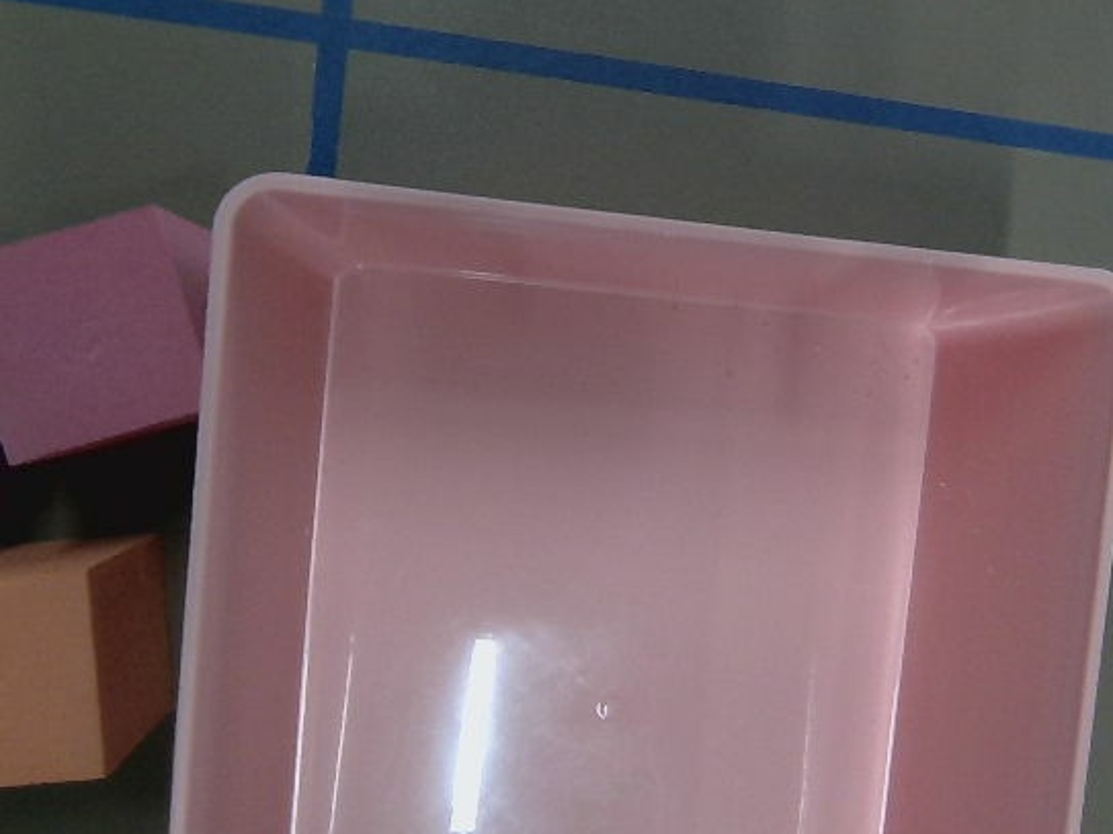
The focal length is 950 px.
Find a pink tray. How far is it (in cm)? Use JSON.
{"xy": [648, 562], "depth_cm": 35.2}
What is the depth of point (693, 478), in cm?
35.2
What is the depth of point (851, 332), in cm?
35.6
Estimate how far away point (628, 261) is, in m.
0.291
